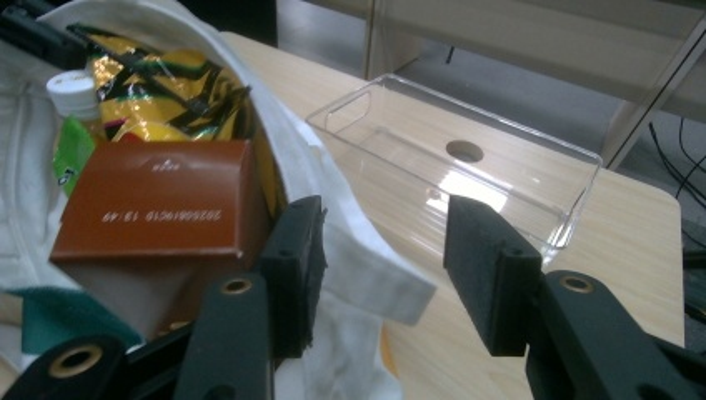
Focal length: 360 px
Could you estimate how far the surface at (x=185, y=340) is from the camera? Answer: 65 millimeters
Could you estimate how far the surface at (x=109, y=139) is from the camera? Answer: 198 millimeters
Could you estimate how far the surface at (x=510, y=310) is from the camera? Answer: 74 millimeters
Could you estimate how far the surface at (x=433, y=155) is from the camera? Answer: 464 millimeters
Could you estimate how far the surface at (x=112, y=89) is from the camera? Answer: 204 millimeters
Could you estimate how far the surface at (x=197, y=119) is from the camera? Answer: 201 millimeters
